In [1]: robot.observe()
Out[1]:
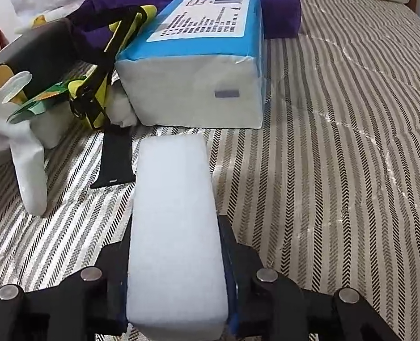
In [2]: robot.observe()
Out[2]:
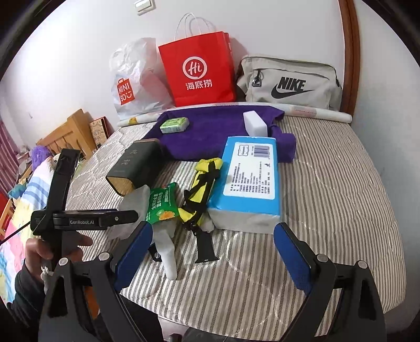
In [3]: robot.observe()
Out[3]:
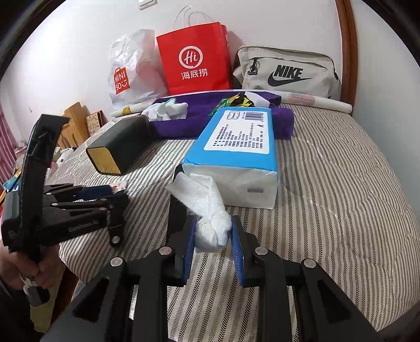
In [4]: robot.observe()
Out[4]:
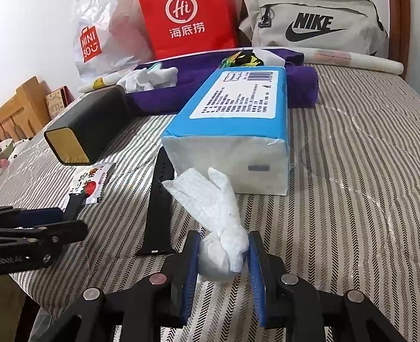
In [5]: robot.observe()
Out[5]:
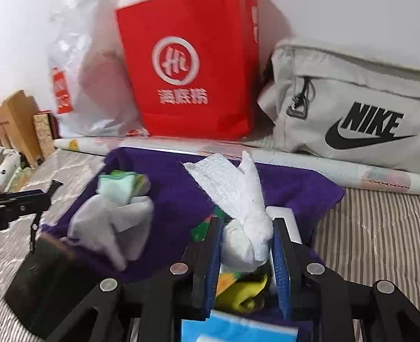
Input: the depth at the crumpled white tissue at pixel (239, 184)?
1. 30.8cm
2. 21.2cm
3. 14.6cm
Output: 3
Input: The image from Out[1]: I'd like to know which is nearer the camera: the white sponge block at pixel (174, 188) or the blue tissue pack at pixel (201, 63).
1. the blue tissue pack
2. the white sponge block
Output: 2
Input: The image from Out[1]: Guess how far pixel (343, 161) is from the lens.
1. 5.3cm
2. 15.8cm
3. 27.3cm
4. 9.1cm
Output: 2
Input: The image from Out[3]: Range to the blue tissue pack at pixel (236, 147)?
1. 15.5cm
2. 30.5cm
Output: 1
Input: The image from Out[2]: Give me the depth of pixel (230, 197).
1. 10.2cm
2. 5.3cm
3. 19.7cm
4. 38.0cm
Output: 3
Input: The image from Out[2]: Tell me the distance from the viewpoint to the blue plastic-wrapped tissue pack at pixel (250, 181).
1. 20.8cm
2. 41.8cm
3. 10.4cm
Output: 1
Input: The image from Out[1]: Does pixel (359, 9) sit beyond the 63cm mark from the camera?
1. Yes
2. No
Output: 2
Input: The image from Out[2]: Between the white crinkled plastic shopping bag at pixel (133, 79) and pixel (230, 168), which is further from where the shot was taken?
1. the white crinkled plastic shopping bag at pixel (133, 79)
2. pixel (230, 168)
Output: 1
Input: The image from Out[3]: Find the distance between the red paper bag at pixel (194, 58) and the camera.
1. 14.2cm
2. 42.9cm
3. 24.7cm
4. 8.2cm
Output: 2
